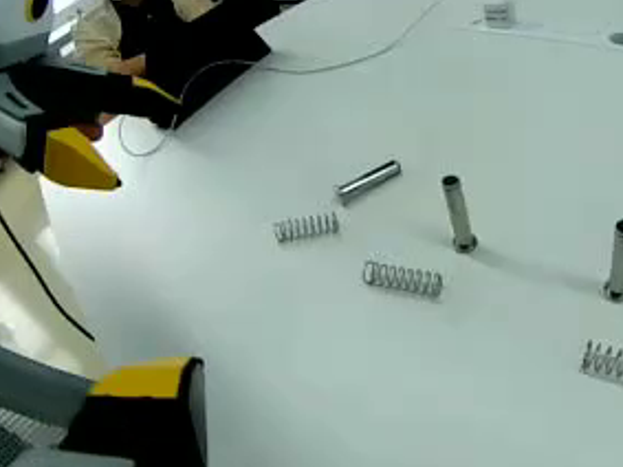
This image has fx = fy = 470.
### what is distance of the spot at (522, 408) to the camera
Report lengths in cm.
20.8 centimetres.

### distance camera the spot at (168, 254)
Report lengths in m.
0.417 metres.

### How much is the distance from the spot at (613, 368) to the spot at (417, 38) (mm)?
508 millimetres.

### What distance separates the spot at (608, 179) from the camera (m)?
0.284 metres.

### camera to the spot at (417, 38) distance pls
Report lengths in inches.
22.5 inches.

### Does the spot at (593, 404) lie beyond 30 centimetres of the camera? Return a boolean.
False

